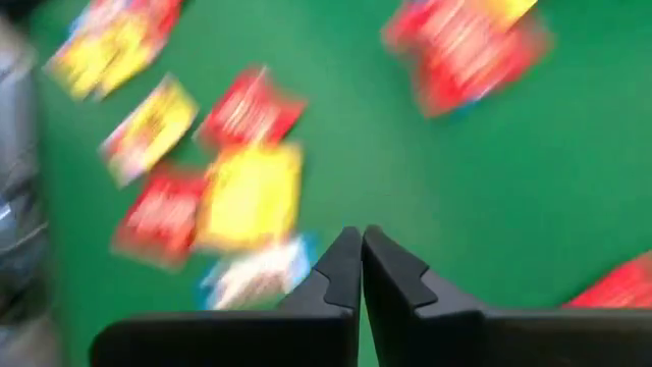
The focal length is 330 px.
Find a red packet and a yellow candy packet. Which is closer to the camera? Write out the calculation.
Red packet: pixel (255, 115), depth: about 28.2 cm
Yellow candy packet: pixel (157, 123), depth: about 32.0 cm
Compare the depths: 28.2 < 32.0
Closer: red packet
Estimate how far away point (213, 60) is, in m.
0.327
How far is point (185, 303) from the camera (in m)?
0.269
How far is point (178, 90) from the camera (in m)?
0.332
